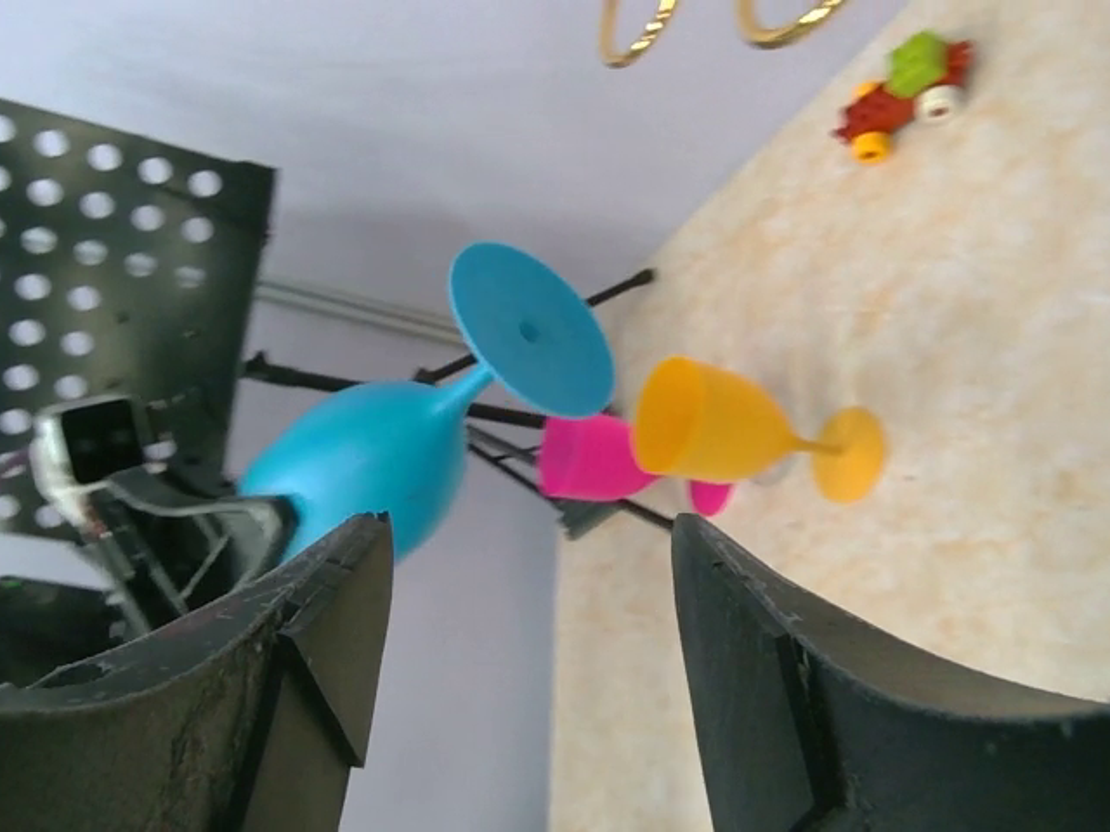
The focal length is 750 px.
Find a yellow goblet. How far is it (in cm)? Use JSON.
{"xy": [711, 425], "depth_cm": 49.1}
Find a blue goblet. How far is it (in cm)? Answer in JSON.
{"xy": [370, 455], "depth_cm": 29.8}
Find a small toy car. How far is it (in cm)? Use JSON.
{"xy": [921, 91], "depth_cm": 53.8}
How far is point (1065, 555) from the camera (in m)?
0.41
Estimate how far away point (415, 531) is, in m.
0.31
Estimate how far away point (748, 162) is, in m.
0.78
